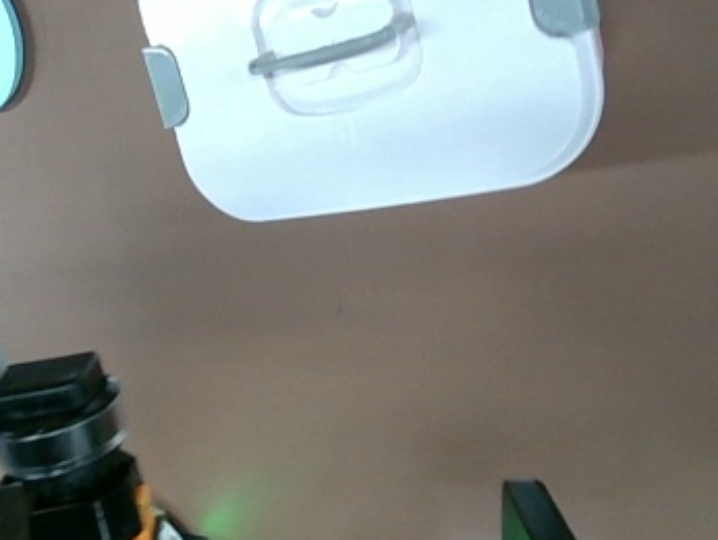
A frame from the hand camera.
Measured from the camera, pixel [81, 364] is 21.3 centimetres away.
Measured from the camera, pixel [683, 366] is 67.0 centimetres away.
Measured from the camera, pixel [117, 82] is 84.9 centimetres away.
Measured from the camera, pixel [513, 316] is 72.7 centimetres away.
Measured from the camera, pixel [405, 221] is 74.2 centimetres away.
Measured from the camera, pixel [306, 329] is 84.8 centimetres away.
